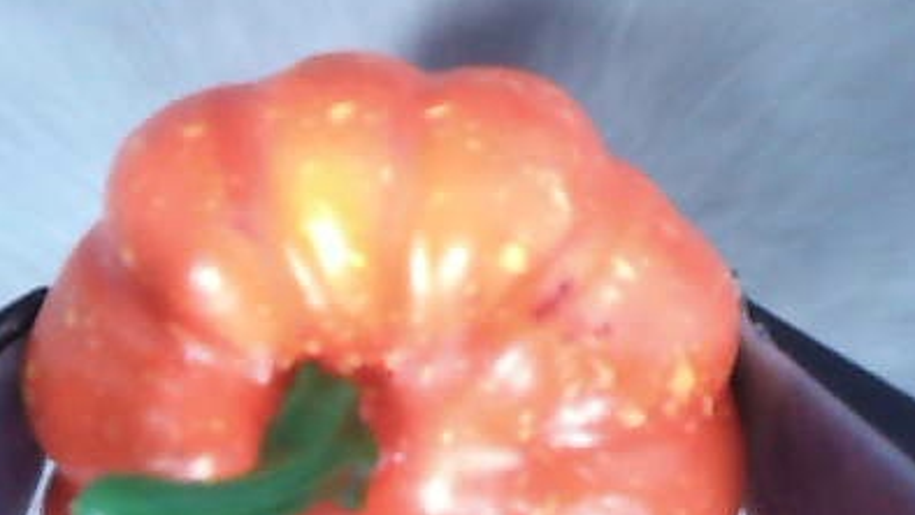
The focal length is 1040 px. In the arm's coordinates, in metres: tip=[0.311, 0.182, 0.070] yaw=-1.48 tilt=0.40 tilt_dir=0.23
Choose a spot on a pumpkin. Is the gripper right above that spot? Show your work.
Pumpkin: at (393, 374)
Spot straight below the gripper: (386, 317)
Error right in the image ≈ 0.003 m
Error up in the image ≈ 0.001 m
Image right, in the arm's axes = (cos(yaw), sin(yaw)) = (cos(-1.48), sin(-1.48)) = (0.091, -0.996)
Image up, in the arm's axes = (-sin(yaw), cos(yaw)) = (0.996, 0.091)
Move = error right × image right + error up × image up = 0.003 × (0.091, -0.996) + 0.001 × (0.996, 0.091) = (0.001, -0.003) m
Target = tip + move = (0.311, 0.182) + (0.001, -0.003) = (0.312, 0.179) m
Length of the move = √(0.001² + (-0.003)²) = 0.003 m
Lined up (within 0.02 m)? 0.003 < 0.02, so yes
